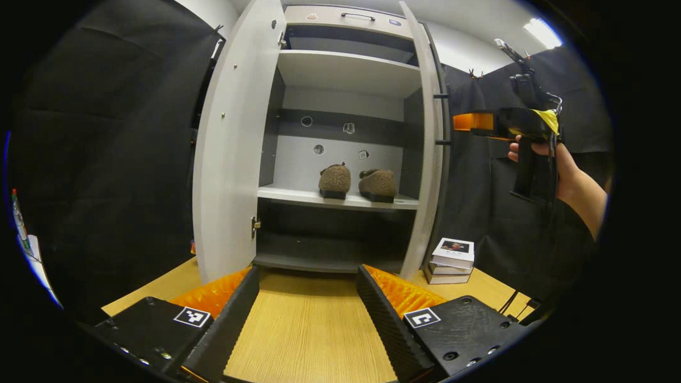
Behind the shoes at (379, 184), at a greater camera distance, sits the books at (451, 259), by 10.1 cm.
How much farther the point at (348, 146) is than the cabinet shelf at (291, 194) from the camera: 27.1 cm.
The point at (194, 109) appears at a camera distance of 79.0 cm.
The point at (395, 207) appears at a camera distance of 51.2 cm.
Comparing the point at (479, 160) with the point at (174, 74), the object at greater depth is the point at (479, 160).
The distance between the lens and the point at (348, 311) is 45.3 cm.
The z-distance from the camera to the point at (411, 109) is 67.6 cm.
